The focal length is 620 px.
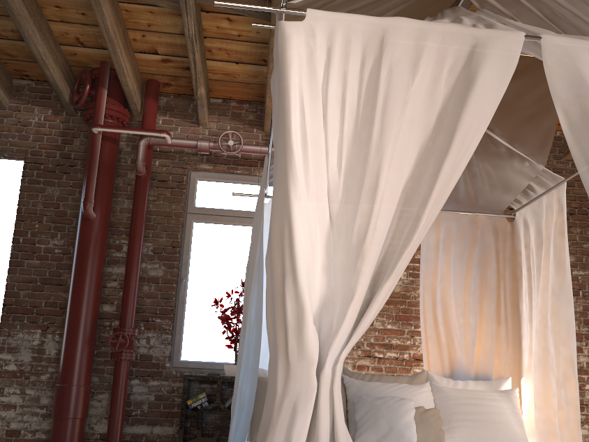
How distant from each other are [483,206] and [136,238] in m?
2.82

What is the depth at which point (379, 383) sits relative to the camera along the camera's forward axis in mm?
3893

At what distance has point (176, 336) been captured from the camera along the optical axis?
5.36m

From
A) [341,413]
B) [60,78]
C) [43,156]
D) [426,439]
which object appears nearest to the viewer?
[341,413]

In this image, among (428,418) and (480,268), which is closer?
(428,418)

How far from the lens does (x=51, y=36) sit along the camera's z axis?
16.3ft

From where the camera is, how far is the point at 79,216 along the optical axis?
17.1 ft

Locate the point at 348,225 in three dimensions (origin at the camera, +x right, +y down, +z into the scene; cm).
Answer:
(18, 2, 204)

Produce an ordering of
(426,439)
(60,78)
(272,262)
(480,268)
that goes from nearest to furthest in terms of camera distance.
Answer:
(272,262) < (426,439) < (480,268) < (60,78)

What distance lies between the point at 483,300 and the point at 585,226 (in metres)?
2.18

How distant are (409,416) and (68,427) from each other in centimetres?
275

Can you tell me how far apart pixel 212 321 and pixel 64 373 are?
1.27 m

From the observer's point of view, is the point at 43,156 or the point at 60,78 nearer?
the point at 60,78

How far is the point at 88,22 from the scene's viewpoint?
4852mm

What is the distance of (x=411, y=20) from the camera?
7.11ft

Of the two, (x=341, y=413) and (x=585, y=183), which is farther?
(x=585, y=183)

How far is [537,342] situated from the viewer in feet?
12.2

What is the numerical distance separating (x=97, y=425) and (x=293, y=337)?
12.5 feet

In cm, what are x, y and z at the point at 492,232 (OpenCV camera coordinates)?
(143, 8, 439)

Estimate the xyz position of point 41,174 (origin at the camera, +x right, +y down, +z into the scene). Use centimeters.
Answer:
(-222, -40, 556)

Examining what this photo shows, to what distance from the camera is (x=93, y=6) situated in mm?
4208

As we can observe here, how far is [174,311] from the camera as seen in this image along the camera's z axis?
213 inches

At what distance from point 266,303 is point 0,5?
384 centimetres
